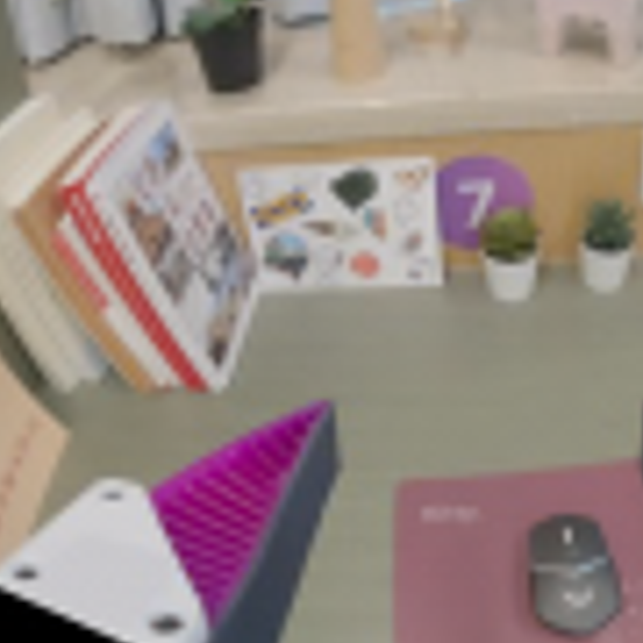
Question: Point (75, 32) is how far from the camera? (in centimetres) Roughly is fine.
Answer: It's roughly 96 centimetres from the lens.

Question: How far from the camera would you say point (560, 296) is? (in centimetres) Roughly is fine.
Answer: 64 centimetres from the camera.

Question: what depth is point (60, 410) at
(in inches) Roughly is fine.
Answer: I'd say 26 inches.

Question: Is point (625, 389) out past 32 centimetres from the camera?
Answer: Yes

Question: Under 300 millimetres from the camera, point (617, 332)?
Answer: No

